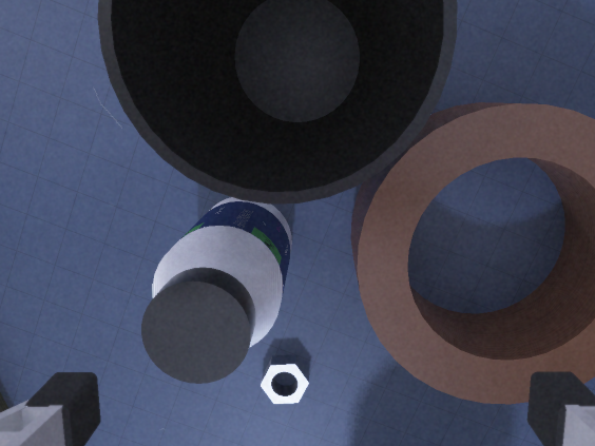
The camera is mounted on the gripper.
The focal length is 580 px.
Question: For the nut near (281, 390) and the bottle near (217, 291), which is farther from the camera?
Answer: nut

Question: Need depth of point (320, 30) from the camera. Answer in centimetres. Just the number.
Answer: 23.4

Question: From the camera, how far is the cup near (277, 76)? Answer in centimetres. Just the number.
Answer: 23.9

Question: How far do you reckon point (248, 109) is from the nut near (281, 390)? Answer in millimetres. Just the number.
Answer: 129

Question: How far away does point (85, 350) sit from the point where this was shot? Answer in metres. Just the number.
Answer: 0.273

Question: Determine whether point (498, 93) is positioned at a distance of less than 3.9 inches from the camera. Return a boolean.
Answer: False

